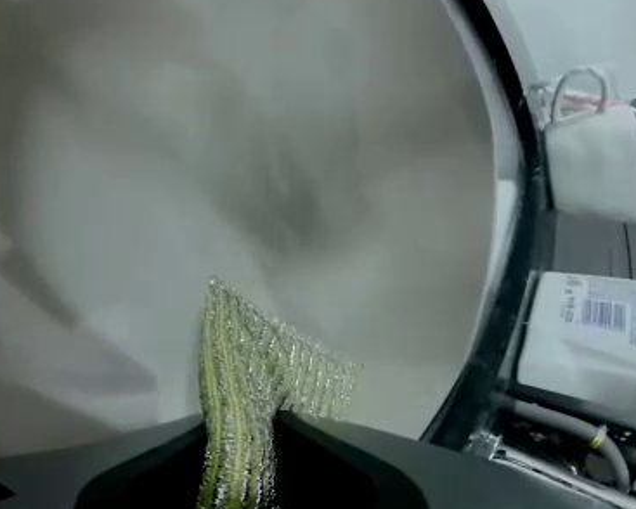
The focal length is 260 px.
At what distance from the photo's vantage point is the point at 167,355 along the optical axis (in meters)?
0.102

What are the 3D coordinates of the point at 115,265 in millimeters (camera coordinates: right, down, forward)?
(-87, 3, 92)

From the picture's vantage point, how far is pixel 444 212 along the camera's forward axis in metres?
0.128

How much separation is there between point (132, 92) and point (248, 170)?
0.226ft

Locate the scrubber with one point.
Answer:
[243, 444]

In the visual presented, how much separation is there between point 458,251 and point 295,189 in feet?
0.295

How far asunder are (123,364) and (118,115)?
11.4 cm

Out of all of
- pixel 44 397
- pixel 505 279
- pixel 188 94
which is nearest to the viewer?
pixel 44 397

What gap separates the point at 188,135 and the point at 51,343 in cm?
11.3

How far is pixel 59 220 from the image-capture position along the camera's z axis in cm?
7.7

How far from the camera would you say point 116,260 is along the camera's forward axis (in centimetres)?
9.3

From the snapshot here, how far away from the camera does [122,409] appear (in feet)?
0.266

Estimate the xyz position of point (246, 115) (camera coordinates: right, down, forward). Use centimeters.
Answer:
(-3.5, -7.5, 12.8)

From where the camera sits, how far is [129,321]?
9.4 centimetres

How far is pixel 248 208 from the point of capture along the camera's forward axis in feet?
0.436

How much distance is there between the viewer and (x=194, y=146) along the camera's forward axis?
114 mm

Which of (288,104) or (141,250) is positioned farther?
(288,104)

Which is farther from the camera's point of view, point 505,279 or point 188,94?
point 505,279
